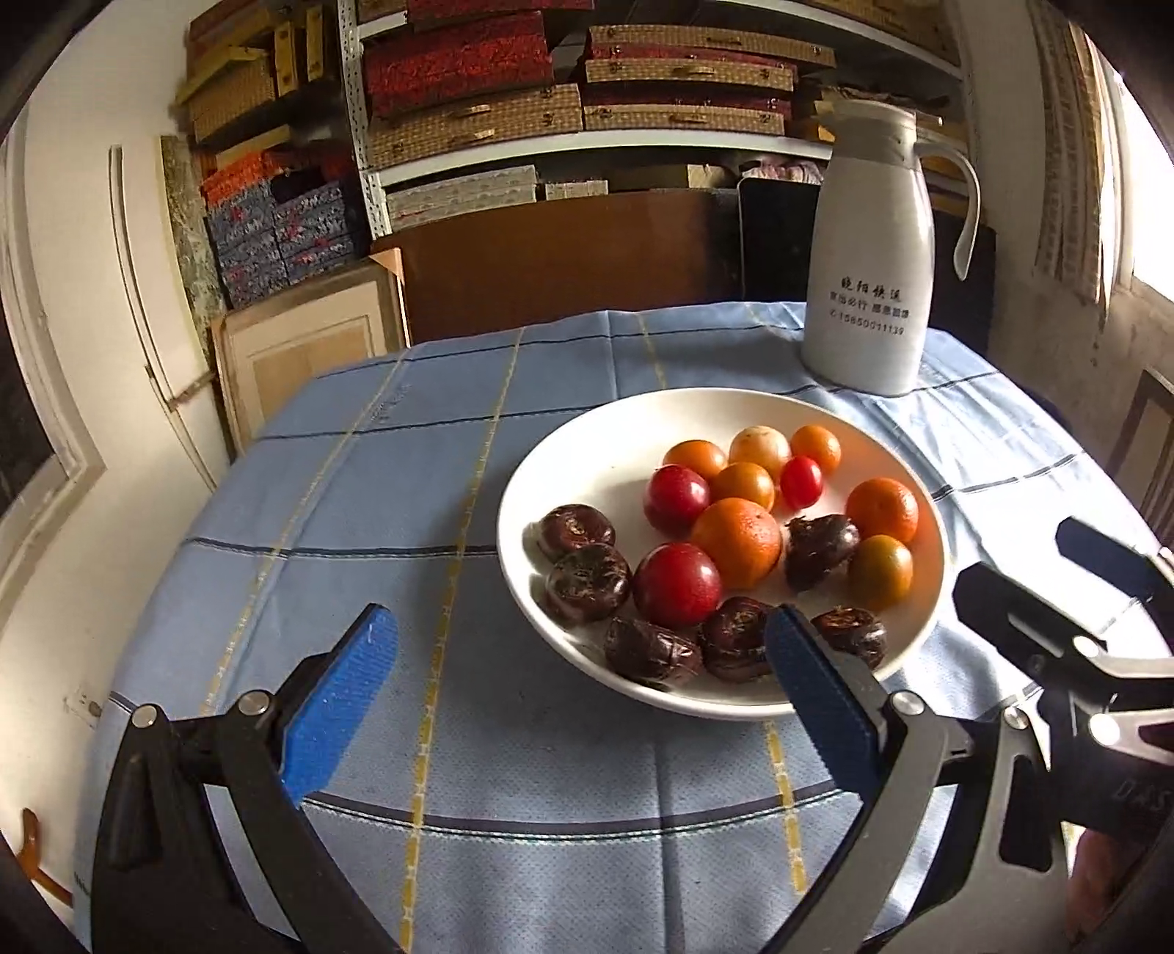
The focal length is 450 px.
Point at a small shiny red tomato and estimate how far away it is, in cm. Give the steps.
Position in the image: (674, 494)
Edges: (653, 526), (694, 472)
Apparent span = sqrt((694 - 653)**2 + (526 - 472)**2) = 68 px
Actual span ~ 3.7 cm
Distance = focal length * actual span / apparent span = 450 * 3.7 / 68 = 24.5 cm
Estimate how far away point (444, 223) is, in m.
0.97
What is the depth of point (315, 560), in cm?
27.7
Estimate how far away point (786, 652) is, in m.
0.10
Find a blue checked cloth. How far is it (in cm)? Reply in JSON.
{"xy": [588, 820], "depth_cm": 14.6}
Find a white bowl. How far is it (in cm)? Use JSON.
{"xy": [601, 459], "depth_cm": 31.0}
